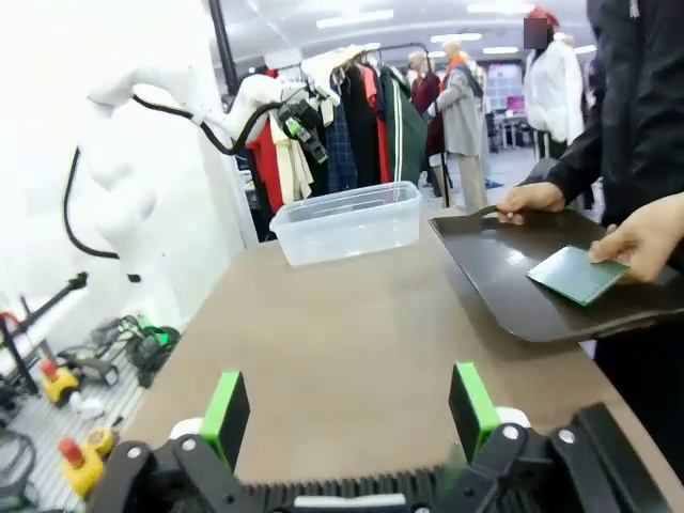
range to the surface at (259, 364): 20.3 in
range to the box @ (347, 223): 30.3 in
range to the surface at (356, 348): 20.0 in
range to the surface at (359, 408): 15.7 in
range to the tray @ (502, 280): 18.3 in
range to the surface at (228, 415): 4.6 in
